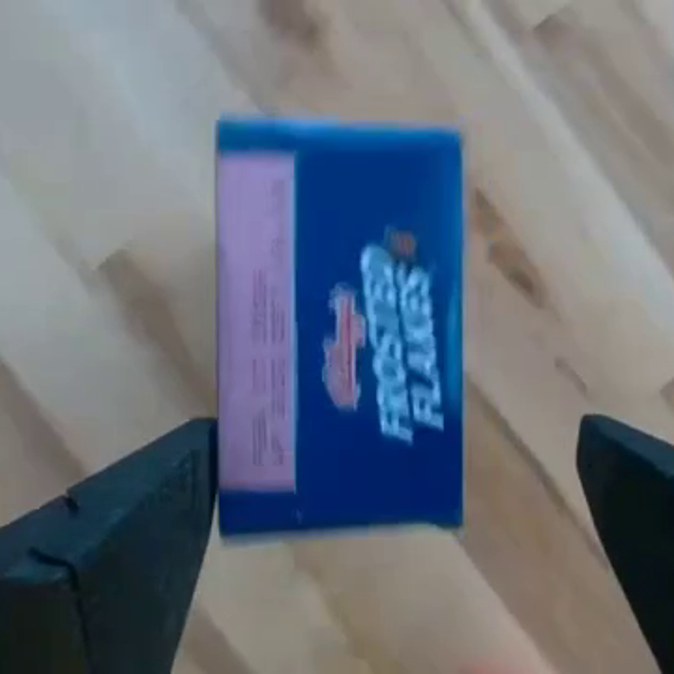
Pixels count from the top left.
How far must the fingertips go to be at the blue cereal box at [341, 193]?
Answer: Around 0.045 m to the blue cereal box.
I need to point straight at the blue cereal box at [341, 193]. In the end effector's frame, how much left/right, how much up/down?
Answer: You'd move 0.012 m left and 0.042 m up.
